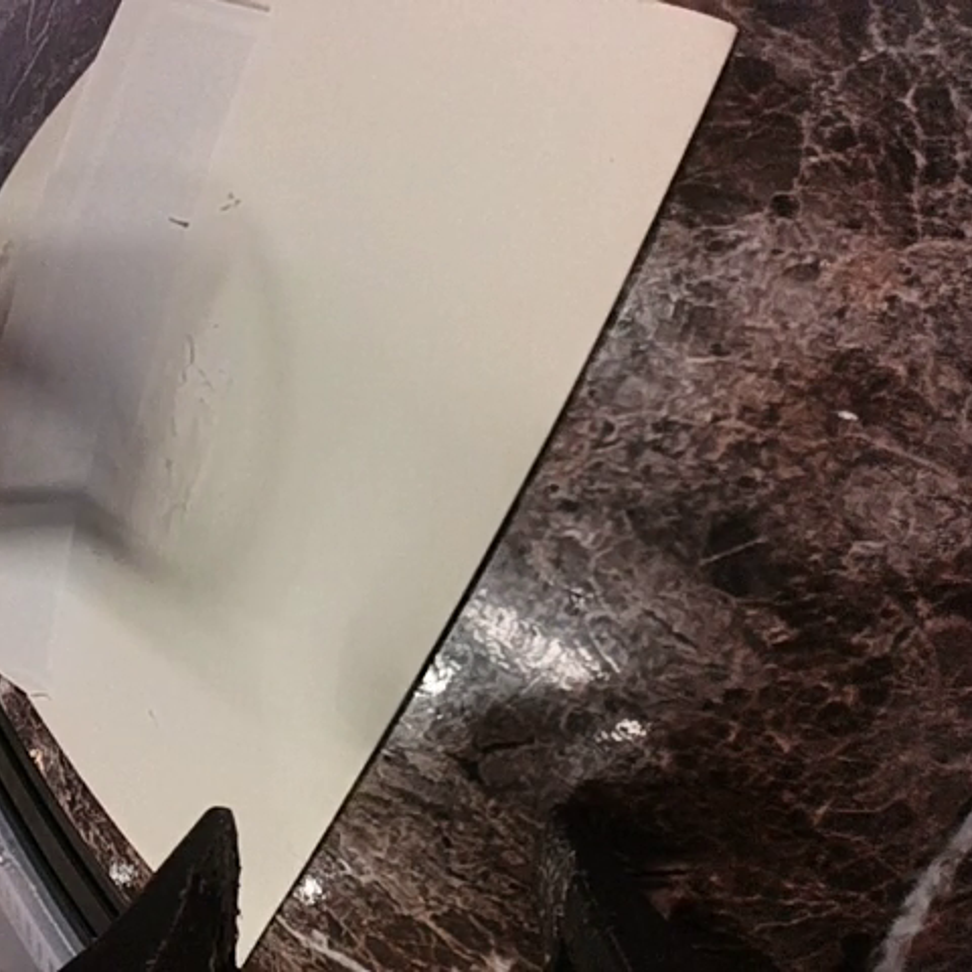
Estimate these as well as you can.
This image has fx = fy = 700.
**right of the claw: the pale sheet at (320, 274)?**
No

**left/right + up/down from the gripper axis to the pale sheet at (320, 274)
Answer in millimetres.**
12 mm to the left, 70 mm up

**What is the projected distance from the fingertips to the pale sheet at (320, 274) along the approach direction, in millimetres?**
64 mm

